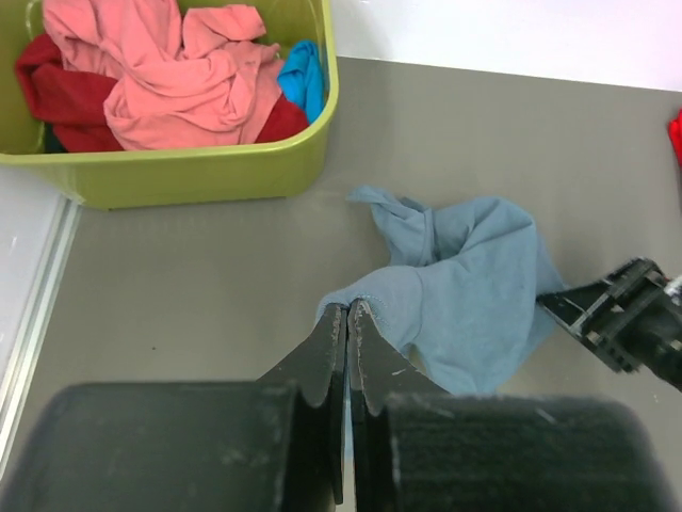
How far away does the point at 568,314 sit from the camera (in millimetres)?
444

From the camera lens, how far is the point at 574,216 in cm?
57.4

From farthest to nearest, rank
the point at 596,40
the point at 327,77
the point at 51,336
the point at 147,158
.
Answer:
the point at 596,40
the point at 51,336
the point at 327,77
the point at 147,158

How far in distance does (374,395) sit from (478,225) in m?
0.451

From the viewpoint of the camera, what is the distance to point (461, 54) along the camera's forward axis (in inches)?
24.27

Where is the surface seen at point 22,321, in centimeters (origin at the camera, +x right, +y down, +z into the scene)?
(-40.8, 8.2, 51.8)

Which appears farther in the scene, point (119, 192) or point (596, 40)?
point (596, 40)

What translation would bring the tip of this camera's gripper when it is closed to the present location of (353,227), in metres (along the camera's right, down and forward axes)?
(0.008, -0.058, 0.411)

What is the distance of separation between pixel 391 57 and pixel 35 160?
48.8cm

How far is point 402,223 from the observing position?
50.8 centimetres

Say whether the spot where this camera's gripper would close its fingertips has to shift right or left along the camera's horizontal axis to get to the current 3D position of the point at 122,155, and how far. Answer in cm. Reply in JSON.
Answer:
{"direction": "left", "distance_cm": 21.7}

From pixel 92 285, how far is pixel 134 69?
270mm

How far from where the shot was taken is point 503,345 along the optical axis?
0.468 metres

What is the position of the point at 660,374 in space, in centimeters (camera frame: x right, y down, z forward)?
(28.6, 10.8, 37.5)

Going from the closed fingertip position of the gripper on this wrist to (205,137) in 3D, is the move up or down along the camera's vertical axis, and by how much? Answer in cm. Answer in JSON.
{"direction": "up", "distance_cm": 16.0}

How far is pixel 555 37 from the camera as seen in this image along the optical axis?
0.571m

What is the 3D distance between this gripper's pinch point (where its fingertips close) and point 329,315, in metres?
0.018

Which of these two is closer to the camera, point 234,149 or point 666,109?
point 234,149

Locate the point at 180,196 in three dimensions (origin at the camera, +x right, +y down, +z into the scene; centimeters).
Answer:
(-20.6, -7.5, 51.6)

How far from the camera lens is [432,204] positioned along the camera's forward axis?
573 millimetres

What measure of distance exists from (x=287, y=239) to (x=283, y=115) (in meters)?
0.156

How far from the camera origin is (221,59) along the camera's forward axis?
1.609 feet

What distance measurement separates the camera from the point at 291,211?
565mm

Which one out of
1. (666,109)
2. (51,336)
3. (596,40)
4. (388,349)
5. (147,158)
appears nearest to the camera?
(388,349)

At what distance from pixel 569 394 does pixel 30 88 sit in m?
0.751

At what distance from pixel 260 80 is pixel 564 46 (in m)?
0.427

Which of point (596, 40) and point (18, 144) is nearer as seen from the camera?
point (18, 144)
